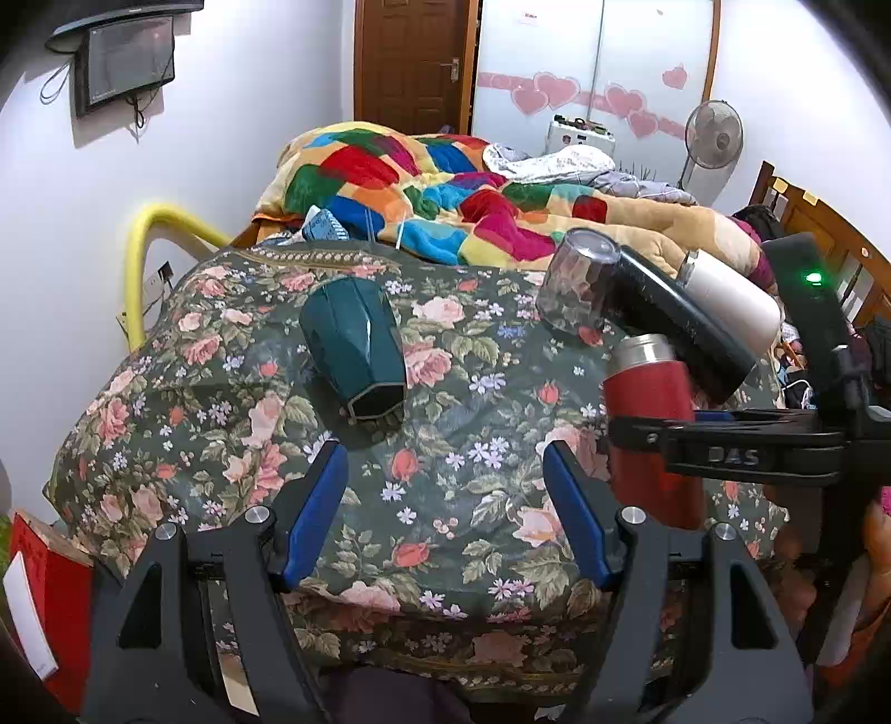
[request] In a left-to-right mirrored copy of this picture, which half holds the white flask at [730, 301]: right or left?
[reply] left
[request] Suppose the black flask at [683, 329] slid a tiny bit right within the picture. Would its on-screen distance from the dark green faceted cup grow?
[reply] yes
[request] If the image were flipped horizontally, which would be further left, the dark green faceted cup or the black flask at [683, 329]?
[reply] the black flask
